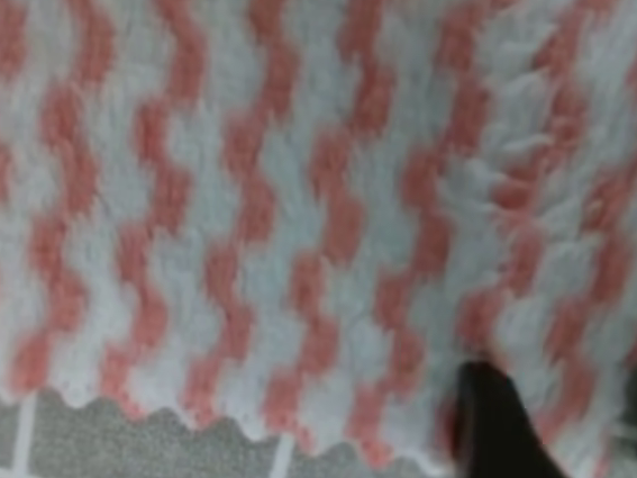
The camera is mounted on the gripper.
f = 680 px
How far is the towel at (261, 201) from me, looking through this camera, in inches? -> 5.2 in
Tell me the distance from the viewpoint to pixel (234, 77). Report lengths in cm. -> 12.6 cm
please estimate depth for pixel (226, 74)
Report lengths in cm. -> 12.6 cm
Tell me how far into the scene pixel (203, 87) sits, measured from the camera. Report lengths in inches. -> 5.0 in
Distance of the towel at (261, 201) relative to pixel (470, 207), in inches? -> 1.6 in
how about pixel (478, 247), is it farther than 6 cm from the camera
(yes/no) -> Yes
